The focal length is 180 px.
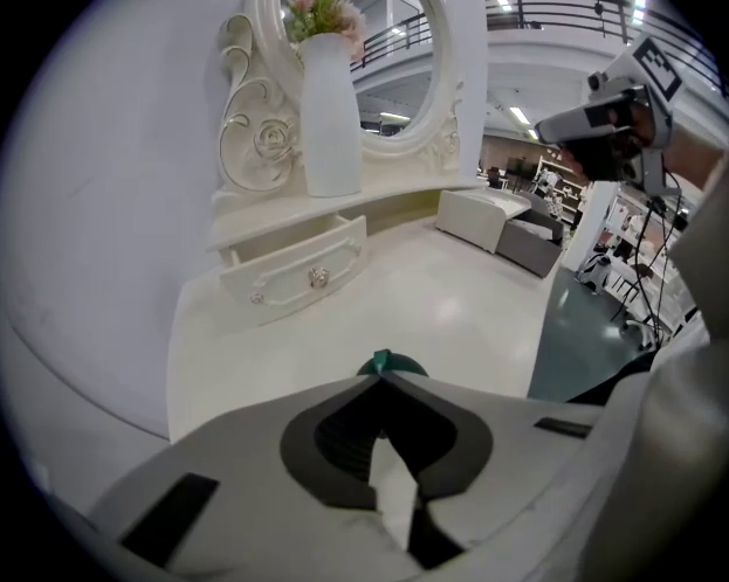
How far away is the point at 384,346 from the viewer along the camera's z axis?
0.17 meters

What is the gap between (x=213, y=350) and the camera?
0.16 metres

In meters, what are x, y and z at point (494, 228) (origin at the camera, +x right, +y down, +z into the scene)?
(0.224, -0.108, 0.252)

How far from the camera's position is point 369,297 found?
0.21 meters

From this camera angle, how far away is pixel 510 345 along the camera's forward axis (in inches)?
5.80

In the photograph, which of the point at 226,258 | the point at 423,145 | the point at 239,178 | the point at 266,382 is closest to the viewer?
the point at 266,382

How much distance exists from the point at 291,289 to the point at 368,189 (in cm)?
21.6

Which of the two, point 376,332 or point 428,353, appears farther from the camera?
point 376,332

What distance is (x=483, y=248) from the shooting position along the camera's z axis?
28.5cm

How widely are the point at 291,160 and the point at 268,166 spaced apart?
0.04m

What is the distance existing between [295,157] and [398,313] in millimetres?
298

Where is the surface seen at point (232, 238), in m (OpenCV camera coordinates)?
(-0.147, -0.057, 0.166)

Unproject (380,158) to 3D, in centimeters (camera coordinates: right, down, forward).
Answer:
(3.4, -29.5, 33.3)

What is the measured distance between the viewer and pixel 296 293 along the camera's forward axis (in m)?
0.18

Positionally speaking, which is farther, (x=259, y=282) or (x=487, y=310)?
(x=487, y=310)

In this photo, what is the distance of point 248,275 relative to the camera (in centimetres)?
14.7

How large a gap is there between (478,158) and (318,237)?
90.6 centimetres

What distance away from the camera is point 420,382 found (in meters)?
0.09

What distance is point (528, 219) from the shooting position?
1.010 feet

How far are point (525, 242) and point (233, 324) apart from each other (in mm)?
440

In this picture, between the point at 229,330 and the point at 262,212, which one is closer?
the point at 229,330

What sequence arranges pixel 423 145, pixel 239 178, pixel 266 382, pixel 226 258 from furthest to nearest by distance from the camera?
pixel 423 145 → pixel 239 178 → pixel 226 258 → pixel 266 382

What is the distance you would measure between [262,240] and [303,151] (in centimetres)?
15.1
